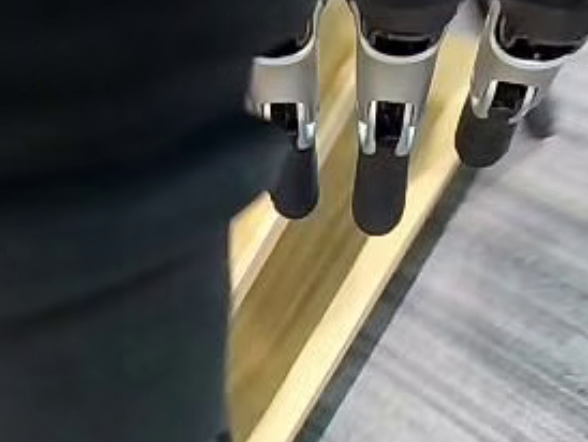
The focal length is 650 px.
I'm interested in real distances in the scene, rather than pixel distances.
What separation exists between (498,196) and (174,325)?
0.588m

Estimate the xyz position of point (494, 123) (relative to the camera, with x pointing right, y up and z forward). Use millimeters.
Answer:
(49, 24, 158)

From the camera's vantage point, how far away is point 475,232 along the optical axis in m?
0.609

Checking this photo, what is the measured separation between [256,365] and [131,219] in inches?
20.78

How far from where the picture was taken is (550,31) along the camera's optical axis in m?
0.111

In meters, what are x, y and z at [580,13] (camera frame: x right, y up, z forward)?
(0.042, 0.031, 0.095)

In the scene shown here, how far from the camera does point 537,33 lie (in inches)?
4.50

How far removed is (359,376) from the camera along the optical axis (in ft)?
2.057

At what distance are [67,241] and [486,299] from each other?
575 millimetres

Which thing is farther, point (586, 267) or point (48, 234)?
point (586, 267)

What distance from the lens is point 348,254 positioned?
554mm

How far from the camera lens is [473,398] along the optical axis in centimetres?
56.8

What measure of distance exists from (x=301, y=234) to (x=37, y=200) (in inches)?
20.74

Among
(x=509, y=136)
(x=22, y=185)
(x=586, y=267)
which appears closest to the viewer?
(x=22, y=185)

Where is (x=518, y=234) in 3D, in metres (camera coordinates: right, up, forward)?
(0.207, -0.013, 0.588)

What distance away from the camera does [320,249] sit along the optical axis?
565mm

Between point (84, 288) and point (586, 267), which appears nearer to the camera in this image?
point (84, 288)

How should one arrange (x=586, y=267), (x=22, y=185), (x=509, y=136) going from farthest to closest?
(x=586, y=267)
(x=509, y=136)
(x=22, y=185)

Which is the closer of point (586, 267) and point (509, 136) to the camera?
point (509, 136)

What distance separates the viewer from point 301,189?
6.40 inches

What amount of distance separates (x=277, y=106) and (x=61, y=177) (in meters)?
0.091

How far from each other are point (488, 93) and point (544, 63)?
19 millimetres

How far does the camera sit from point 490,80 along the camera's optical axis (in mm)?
142
